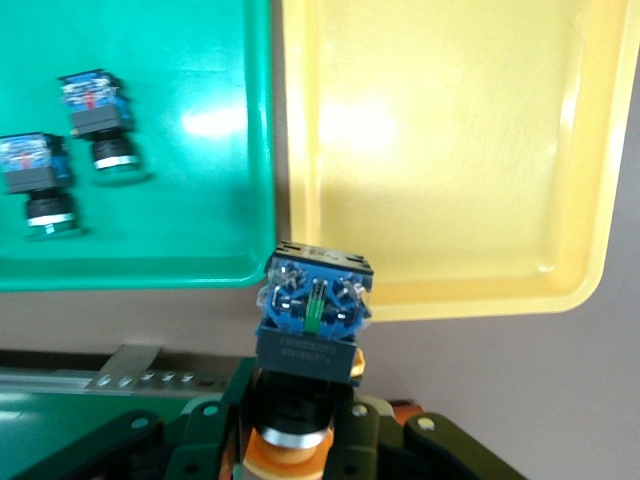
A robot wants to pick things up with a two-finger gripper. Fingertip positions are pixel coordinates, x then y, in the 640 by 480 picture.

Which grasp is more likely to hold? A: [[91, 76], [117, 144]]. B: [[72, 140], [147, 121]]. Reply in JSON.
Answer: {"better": "B", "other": "too_narrow"}

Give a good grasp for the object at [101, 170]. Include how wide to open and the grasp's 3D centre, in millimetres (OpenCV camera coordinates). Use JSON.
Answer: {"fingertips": [[70, 132], [145, 118]], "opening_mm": 58, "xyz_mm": [-164, -89, 294]}

